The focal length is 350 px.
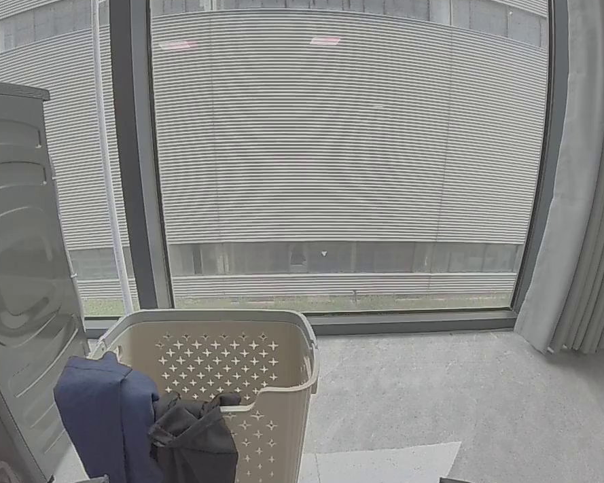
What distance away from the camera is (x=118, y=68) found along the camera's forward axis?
88.2 cm

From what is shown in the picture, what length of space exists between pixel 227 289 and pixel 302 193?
435mm

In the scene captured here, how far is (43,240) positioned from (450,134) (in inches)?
49.80

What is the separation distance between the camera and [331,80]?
1.11 meters

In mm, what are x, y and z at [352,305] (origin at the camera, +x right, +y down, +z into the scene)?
(199, 242, 1346)

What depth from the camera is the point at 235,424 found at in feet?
1.49

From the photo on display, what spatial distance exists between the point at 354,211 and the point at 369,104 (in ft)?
1.19

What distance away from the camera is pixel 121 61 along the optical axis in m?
0.88

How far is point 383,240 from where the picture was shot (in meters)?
1.29

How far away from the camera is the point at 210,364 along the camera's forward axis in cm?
69.4

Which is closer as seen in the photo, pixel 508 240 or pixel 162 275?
pixel 162 275

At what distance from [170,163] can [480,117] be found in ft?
3.54

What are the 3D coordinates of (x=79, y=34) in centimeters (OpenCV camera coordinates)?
(-68.5, -70.1, 94.5)

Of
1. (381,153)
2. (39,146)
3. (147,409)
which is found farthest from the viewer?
(381,153)

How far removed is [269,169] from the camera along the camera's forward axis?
117.3 cm

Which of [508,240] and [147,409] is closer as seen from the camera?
[147,409]

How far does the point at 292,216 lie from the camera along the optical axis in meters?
1.23
